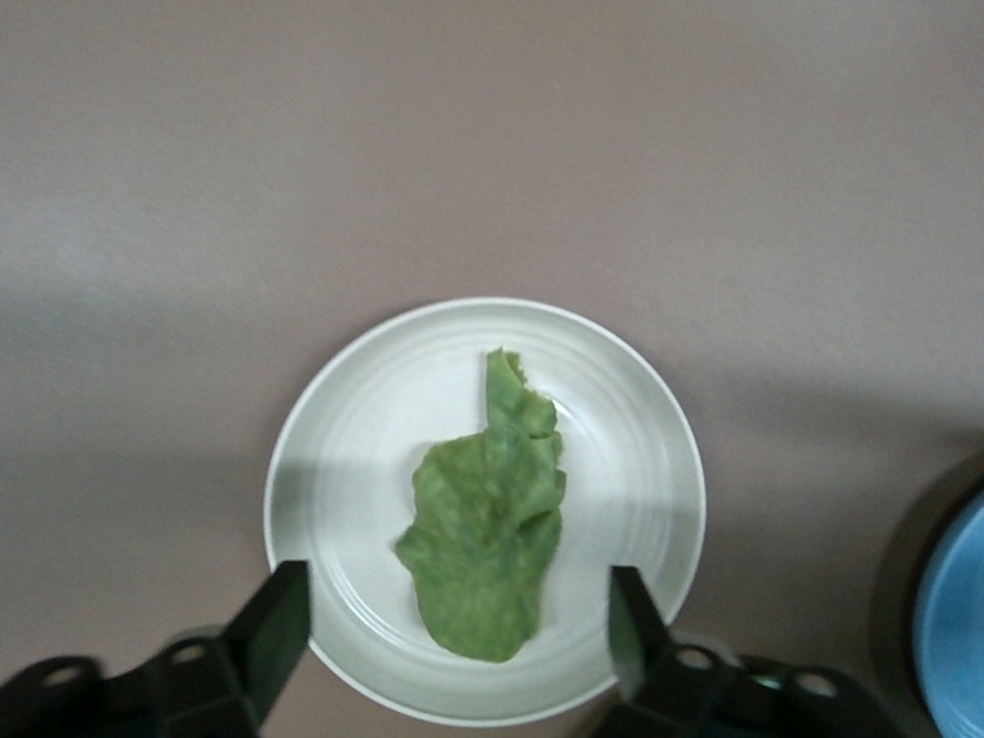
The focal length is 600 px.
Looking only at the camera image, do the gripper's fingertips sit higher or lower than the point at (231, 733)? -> The gripper's fingertips are higher in the camera image.
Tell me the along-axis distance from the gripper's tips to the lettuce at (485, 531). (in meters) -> Close to 0.111 meters.
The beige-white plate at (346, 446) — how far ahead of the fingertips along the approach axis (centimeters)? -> Looks like 10.9 centimeters.
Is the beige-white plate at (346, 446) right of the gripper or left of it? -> That's left.
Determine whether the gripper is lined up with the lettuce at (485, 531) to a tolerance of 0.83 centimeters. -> Nope.
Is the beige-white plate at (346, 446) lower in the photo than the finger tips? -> Nope.
